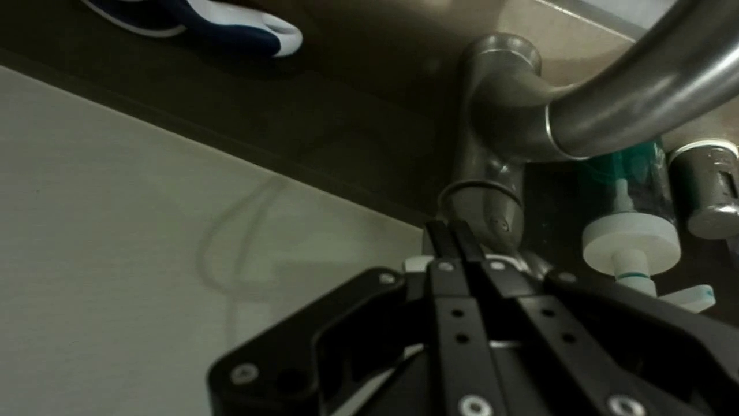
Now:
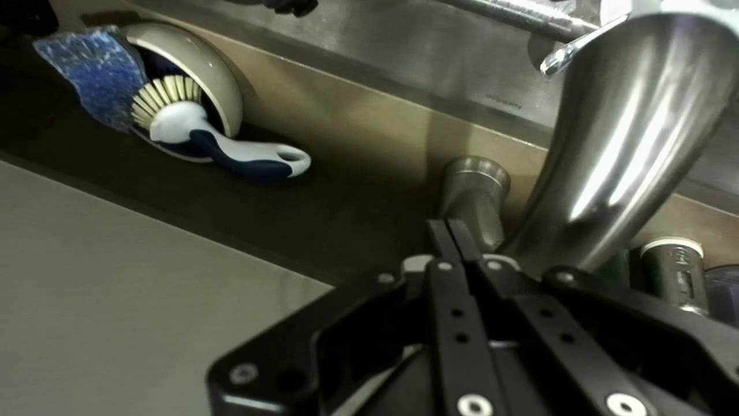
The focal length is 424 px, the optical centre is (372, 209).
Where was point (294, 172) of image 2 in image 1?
[283, 49]
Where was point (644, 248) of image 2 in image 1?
[676, 152]
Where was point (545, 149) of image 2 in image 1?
[592, 24]
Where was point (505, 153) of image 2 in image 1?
[541, 29]
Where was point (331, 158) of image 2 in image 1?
[326, 39]
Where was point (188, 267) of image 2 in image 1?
[151, 162]
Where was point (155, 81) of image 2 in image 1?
out of view
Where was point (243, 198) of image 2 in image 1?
[217, 85]
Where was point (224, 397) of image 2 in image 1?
on the gripper
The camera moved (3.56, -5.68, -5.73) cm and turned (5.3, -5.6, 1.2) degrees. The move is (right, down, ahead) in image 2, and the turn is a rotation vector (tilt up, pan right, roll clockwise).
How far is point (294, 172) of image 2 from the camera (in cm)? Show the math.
In image 1: (283, 49)
Lens distortion: small
With the camera's turn undone = (283, 49) rotated by (-5.3, 5.6, -1.2) degrees = (325, 96)
Parallax in y = 96 - 172 = -76 px
Pixels from centre = 96 - 209 = -113 px
Depth = (focal length * move down - pixels from centre * move ahead) / parallax = (424 * (-5.68) - (-113) * (-5.73)) / (-76) = (-2408.32 - 647.49) / (-76) = -3055.81 / (-76) = 40.2 cm
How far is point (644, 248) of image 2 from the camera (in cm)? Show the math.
In image 1: (676, 152)
Lens distortion: small
With the camera's turn undone = (676, 152) rotated by (-5.3, 5.6, -1.2) degrees = (739, 181)
Parallax in x = 739 - 644 = 95 px
Pixels from centre = 739 - 372 = 367 px
Depth = (focal length * move right - pixels from centre * move ahead) / parallax = (424 * 3.56 - 367 * (-5.73)) / 95 = (1509.44 - (-2102.91)) / 95 = 3612.35 / 95 = 38.0 cm
